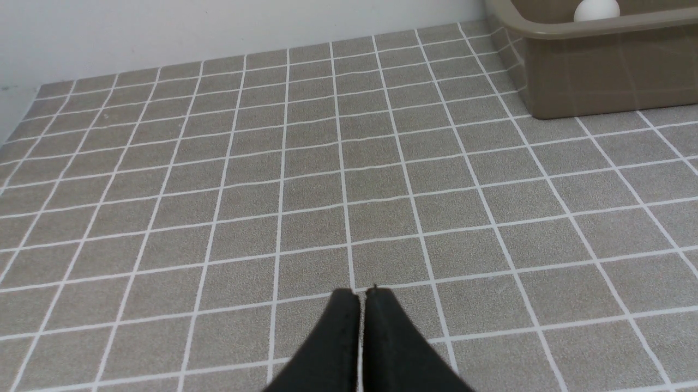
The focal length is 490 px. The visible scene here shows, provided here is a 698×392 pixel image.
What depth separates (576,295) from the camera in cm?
27.5

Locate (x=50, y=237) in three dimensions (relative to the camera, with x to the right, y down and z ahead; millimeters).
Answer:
(-208, 25, 343)

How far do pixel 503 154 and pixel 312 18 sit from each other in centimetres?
27.7

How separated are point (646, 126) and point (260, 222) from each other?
1.007 ft

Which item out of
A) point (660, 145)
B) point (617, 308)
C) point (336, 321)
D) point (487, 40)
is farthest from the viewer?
point (487, 40)

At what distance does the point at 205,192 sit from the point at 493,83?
276 mm

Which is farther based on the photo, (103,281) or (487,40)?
(487,40)

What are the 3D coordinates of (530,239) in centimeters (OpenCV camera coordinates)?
(11.2, 2.3, 30.9)

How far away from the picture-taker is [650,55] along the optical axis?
13.40 inches

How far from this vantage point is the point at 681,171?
1.143 feet

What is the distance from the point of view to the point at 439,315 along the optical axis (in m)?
0.27

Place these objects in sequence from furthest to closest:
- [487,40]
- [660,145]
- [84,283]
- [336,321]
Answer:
[487,40] → [660,145] → [84,283] → [336,321]

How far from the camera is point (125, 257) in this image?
0.32m

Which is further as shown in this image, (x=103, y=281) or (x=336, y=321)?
(x=103, y=281)

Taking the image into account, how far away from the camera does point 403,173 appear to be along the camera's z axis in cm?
36.9

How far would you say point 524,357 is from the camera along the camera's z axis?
25.0 cm

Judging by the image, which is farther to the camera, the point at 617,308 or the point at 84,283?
the point at 84,283

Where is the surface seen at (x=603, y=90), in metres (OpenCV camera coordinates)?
(0.188, -0.083, 0.368)

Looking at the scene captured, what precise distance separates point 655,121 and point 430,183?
0.19 metres

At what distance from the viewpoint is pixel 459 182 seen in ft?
1.17

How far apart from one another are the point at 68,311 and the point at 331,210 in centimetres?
17.1

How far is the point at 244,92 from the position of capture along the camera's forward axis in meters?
0.48

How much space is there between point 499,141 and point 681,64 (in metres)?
0.13
